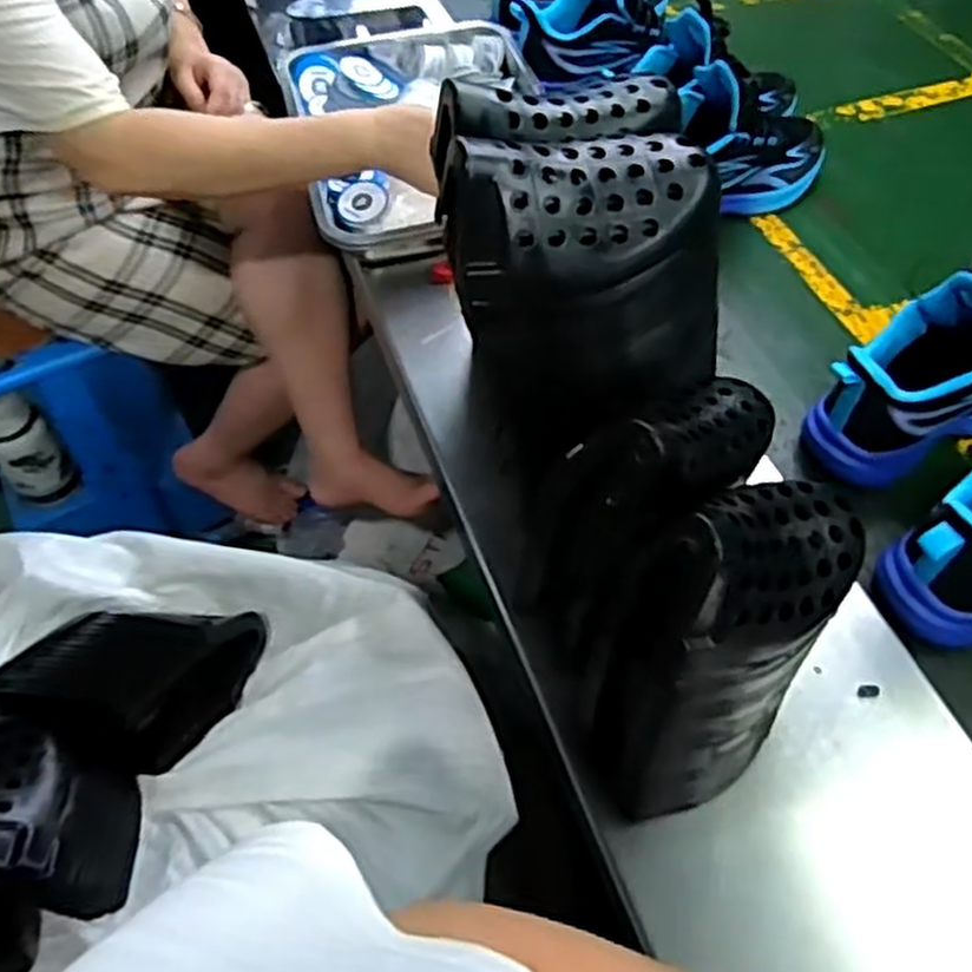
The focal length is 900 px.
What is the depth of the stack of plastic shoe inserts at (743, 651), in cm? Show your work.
Edges: (807, 480), (620, 812)
Physical size ≈ 20.0 cm
Size in the image = √((807 − 620)² + (812 − 480)²) = 381 px
Depth = focal length × physical size ÷ size in the image = 900 × 20.0 ÷ 381 = 47.2 cm
